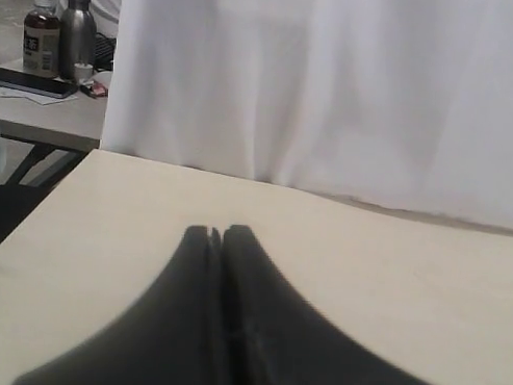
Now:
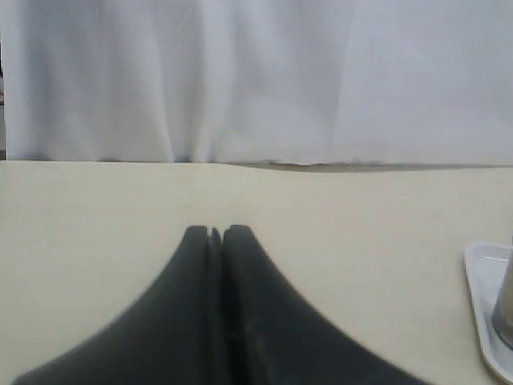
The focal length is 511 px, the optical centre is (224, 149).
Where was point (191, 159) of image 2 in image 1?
[271, 180]
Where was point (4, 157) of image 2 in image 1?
[97, 146]
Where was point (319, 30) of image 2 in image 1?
[428, 74]
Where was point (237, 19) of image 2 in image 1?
[345, 50]
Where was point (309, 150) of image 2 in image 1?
[394, 193]
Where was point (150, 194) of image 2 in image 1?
[227, 207]
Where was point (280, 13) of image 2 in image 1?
[390, 50]
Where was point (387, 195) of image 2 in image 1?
[472, 255]
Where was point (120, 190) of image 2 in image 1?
[199, 198]
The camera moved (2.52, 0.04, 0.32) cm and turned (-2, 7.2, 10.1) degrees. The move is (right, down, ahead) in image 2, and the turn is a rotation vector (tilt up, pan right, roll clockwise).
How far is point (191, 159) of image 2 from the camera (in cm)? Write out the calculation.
Same point in image 1: (271, 180)
Lens distortion: small
Without the rotation = (271, 180) rotated by (2, -7.2, -10.1) degrees = (210, 159)
Shift in x = 210 − 191 = 19 px
Pixels from centre = 210 − 224 = -14 px
Depth = (focal length × move right − pixels from centre × move ahead) ÷ shift = (511 × 2.52 − (-14) × 0.32) ÷ 19 = (1287.72 − (-4.48)) ÷ 19 = 1292.2 ÷ 19 = 68.0 cm
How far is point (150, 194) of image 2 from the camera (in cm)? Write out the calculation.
Same point in image 1: (227, 207)
Lens distortion: small
Without the rotation = (227, 207) rotated by (2, -7.2, -10.1) degrees = (172, 194)
Shift in x = 172 − 150 = 22 px
Pixels from centre = 172 − 224 = -52 px
Depth = (focal length × move right − pixels from centre × move ahead) ÷ shift = (511 × 2.52 − (-52) × 0.32) ÷ 22 = (1287.72 − (-16.64)) ÷ 22 = 1304.36 ÷ 22 = 59.3 cm
